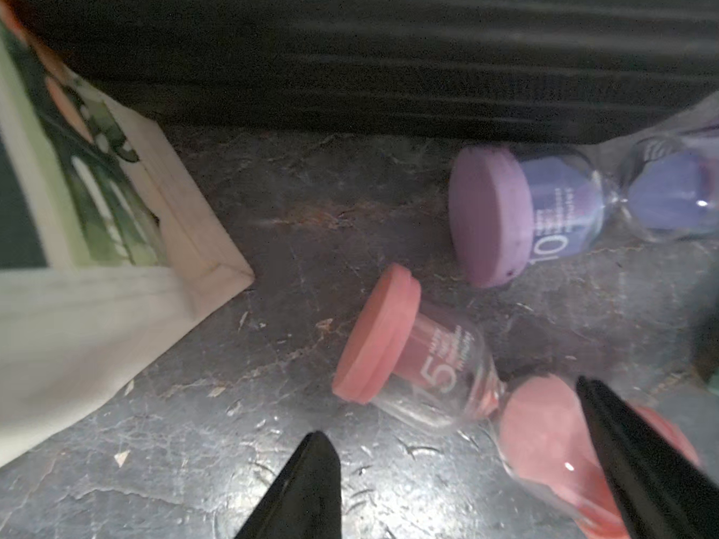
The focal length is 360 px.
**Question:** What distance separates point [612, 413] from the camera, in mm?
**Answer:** 84 mm

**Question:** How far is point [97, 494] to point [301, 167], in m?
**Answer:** 0.127 m

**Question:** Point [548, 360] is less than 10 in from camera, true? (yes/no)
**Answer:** Yes

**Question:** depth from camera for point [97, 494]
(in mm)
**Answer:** 119 mm

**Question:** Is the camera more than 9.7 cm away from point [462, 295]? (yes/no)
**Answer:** Yes

